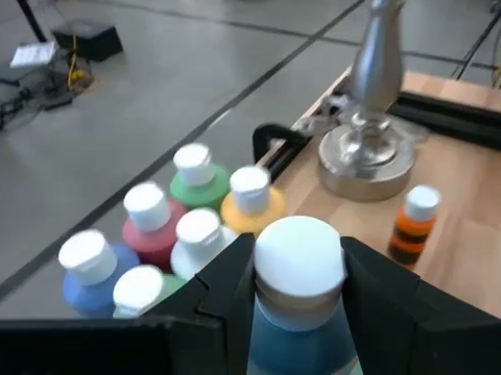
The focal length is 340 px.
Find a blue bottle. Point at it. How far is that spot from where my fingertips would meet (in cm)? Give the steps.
Where the fingertips would meet: at (297, 249), depth ≈ 11.0 cm
Blue bottle: at (94, 260), depth ≈ 19.9 cm
Ahead = object depth − fingertip depth = 19.9 − 11.0 = 8.9 cm
Right of the fingertips ≈ -11.2 cm
Down from the fingertips ≈ 2.2 cm
Straight-line distance = √(ahead² + right² + down²) = √(8.9² + (-11.2)² + 2.2²) = 14.5 cm
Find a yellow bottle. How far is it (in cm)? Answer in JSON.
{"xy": [255, 202], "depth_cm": 23.4}
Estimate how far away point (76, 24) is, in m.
2.996
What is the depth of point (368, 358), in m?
0.080
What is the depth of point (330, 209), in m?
0.425
